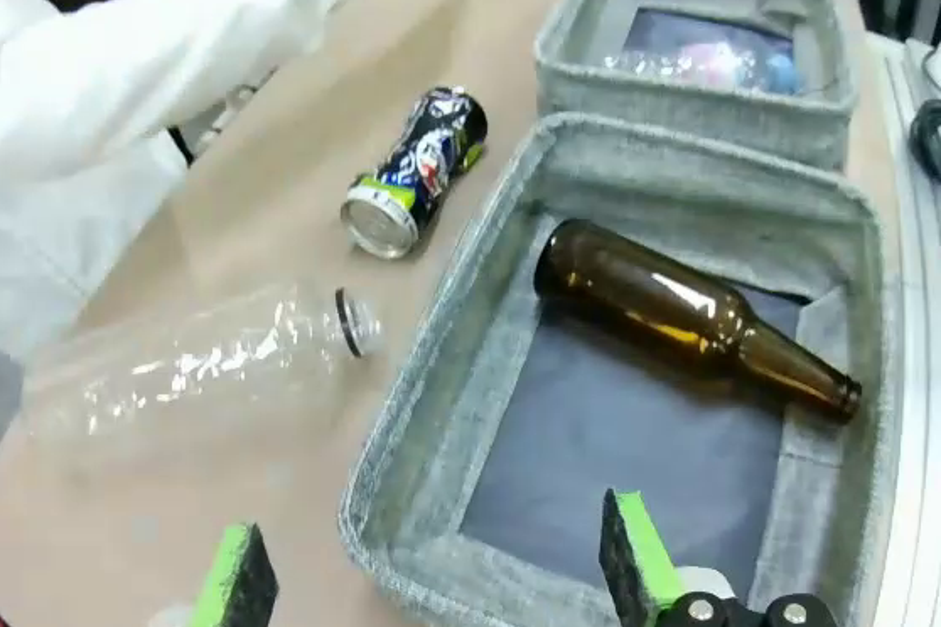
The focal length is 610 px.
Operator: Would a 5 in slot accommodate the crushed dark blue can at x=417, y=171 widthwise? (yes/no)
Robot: yes
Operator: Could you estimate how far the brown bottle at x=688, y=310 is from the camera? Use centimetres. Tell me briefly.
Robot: The brown bottle at x=688, y=310 sits 30.1 cm from the camera.
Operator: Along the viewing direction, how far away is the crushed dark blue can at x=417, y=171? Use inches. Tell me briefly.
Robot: The depth of the crushed dark blue can at x=417, y=171 is 15.7 in.
